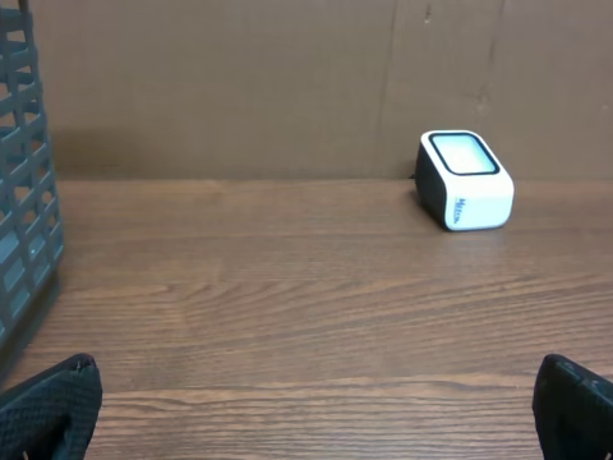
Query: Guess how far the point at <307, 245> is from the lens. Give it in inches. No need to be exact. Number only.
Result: 18
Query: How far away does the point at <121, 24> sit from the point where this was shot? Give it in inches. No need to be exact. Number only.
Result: 20
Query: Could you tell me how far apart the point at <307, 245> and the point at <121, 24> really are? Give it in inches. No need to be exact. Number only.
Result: 14
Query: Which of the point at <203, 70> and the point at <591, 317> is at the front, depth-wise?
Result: point at <591, 317>
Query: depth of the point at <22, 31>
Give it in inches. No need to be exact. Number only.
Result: 12
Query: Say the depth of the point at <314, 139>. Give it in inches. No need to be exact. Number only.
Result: 24
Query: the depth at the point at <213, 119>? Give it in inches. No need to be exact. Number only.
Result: 23
